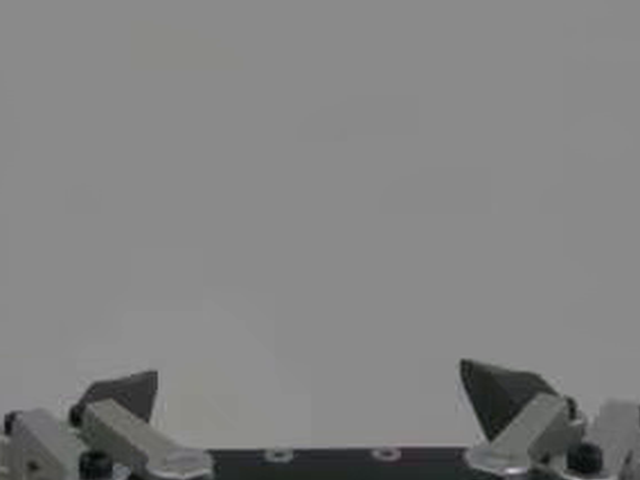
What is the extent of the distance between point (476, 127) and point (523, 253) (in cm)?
9.9

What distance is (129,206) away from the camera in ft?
2.006

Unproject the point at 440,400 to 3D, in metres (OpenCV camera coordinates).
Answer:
(0.088, 0.117, 0.556)

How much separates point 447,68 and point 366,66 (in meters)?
0.062

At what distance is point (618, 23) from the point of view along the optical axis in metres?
0.538

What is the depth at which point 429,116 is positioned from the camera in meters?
0.562

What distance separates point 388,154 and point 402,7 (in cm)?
11.6

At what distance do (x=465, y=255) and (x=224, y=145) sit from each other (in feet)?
0.684

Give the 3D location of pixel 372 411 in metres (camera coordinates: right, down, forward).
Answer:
(0.039, 0.127, 0.563)

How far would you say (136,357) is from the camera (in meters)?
0.593

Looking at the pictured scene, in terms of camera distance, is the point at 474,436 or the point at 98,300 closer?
the point at 474,436

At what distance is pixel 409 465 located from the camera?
166 millimetres

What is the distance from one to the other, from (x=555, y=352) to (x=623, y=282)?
0.068 meters

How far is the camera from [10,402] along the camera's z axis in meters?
0.617

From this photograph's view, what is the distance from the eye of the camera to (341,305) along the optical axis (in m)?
0.569

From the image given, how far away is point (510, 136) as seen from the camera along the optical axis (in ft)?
1.806

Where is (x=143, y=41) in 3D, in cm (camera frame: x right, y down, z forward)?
(-15.1, -16.9, 61.8)

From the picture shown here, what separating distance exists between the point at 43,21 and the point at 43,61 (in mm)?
37

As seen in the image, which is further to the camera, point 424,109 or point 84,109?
point 84,109

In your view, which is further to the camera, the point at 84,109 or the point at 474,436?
the point at 84,109

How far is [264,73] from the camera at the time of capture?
59.5 cm
